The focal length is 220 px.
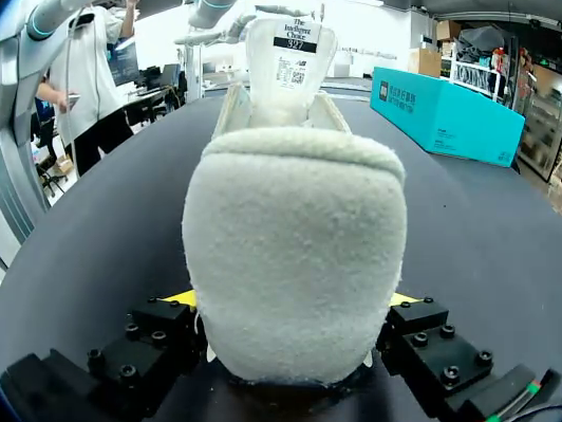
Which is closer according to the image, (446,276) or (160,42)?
(446,276)

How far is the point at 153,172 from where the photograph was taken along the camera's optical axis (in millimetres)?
286

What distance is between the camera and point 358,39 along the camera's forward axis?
3.100 m

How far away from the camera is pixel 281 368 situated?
63mm

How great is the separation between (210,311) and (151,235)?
0.158m

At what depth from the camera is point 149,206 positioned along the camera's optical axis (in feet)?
0.725

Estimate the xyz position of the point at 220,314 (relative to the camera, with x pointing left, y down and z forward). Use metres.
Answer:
(0.020, 0.033, 0.063)

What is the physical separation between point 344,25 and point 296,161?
4.644m

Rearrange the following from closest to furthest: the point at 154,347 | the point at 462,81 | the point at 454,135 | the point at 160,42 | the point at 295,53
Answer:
1. the point at 154,347
2. the point at 295,53
3. the point at 454,135
4. the point at 462,81
5. the point at 160,42

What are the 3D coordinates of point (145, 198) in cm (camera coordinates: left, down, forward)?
(16.6, -1.5, 23.5)

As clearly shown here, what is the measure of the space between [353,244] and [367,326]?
0.101 ft

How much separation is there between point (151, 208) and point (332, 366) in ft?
0.761

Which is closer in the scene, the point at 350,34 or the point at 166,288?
the point at 166,288

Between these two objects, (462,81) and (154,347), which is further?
(462,81)

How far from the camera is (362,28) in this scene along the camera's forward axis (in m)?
2.925

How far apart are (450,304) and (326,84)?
1.320m

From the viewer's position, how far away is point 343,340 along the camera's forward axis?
0.197 ft

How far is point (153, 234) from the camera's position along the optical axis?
0.612ft

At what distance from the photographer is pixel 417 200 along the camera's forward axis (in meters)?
0.220

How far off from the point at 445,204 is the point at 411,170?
0.081m

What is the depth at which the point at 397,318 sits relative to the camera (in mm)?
68

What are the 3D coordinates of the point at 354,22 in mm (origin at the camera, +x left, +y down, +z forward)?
(-1332, -3545, 2885)

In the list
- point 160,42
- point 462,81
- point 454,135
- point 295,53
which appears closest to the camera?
point 295,53
